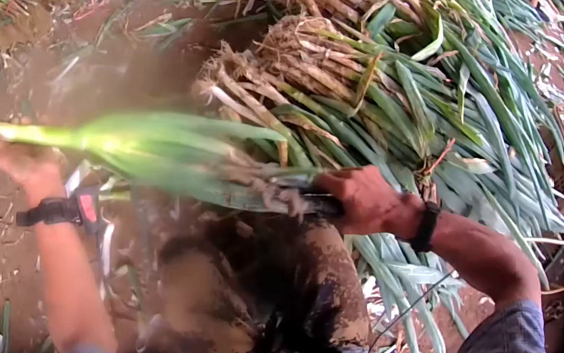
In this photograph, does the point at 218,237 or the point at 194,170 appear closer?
the point at 194,170

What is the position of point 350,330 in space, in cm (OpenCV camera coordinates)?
(14.2, 27.3, 51.8)

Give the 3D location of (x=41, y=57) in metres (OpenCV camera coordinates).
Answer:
(-1.284, -0.637, 1.273)

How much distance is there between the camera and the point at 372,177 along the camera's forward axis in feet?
1.433

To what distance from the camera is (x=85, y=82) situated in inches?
48.68

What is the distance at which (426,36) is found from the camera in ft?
2.427

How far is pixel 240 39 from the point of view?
4.152 ft

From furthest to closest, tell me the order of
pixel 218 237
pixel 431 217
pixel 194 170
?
pixel 218 237 > pixel 194 170 > pixel 431 217

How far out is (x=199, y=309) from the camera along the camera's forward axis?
0.490 metres

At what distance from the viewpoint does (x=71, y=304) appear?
11.92 inches

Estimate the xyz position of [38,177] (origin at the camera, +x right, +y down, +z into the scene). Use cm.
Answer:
(-31.0, 1.2, 32.6)

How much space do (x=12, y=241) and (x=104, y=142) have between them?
1.006 metres

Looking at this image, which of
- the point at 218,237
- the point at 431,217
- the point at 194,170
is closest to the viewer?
the point at 431,217

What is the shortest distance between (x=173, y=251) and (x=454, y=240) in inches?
17.30

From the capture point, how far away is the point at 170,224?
100.1 cm

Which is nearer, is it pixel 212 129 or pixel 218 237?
pixel 212 129

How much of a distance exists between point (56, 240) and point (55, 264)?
0.033 metres

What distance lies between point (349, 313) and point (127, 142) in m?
0.475

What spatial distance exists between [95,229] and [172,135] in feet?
0.628

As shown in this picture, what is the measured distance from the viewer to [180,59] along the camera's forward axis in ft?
4.114

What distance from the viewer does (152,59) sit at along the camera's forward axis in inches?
49.41

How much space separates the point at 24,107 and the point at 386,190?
1686 mm
